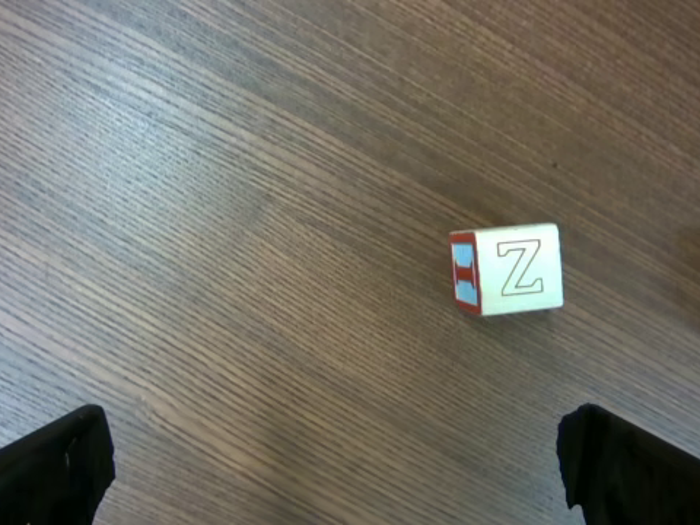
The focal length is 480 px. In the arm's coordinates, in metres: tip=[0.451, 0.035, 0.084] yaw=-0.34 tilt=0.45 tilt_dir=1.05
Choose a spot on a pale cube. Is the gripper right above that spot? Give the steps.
Pale cube: at (506, 257)
Spot straight below the gripper: (321, 344)
Gap right in the picture ≈ 0.063 m
Gap up in the picture ≈ 0.036 m
Picture right, in the arm's axes = (cos(yaw), sin(yaw)) = (cos(-0.34), sin(-0.34)) = (0.943, -0.333)
Picture up, in the arm's axes = (-sin(yaw), cos(yaw)) = (0.333, 0.943)
Move = gap right · picture right + gap up · picture up = 0.063 · (0.943, -0.333) + 0.036 · (0.333, 0.943) = (0.071, 0.013) m
Target = tip + move = (0.451, 0.035) + (0.071, 0.013) = (0.522, 0.048) m
Length of the move = √(0.071² + 0.013²) = 0.072 m
Lined up (within 0.02 m)? 0.072 ≥ 0.02, so no
